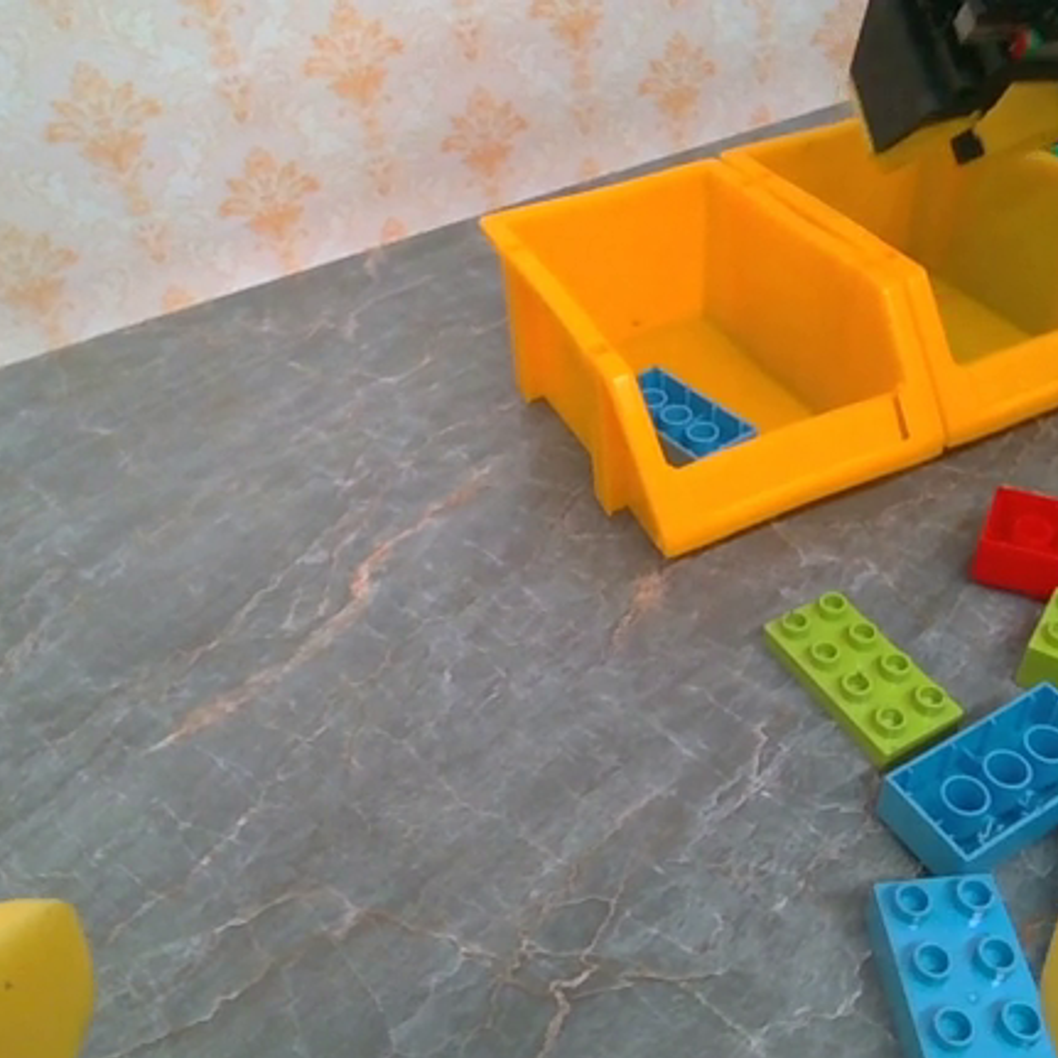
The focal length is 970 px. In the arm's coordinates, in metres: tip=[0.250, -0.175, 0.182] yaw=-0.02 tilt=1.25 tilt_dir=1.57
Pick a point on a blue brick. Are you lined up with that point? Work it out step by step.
Blue brick: at (975, 1007)
Going straight down, the gripper lands: below the image
Error right in the image: about 0.089 m
Error up in the image: about 0.054 m
Image right, in the arm's axes = (cos(yaw), sin(yaw)) = (cos(-0.02), sin(-0.02)) = (1.000, -0.020)
Image up, in the arm's axes = (-sin(yaw), cos(yaw)) = (0.020, 1.000)
Move = error right * image right + error up * image up = 0.089 * (1.000, -0.020) + 0.054 * (0.020, 1.000) = (0.090, 0.052) m
Goal = tip + move = (0.250, -0.175) + (0.090, 0.052) = (0.340, -0.123) m
Length of the move = sqrt(0.090^2 + 0.052^2) = 0.104 m
Lined up (within 0.02 m)? 0.104 >= 0.02, so no
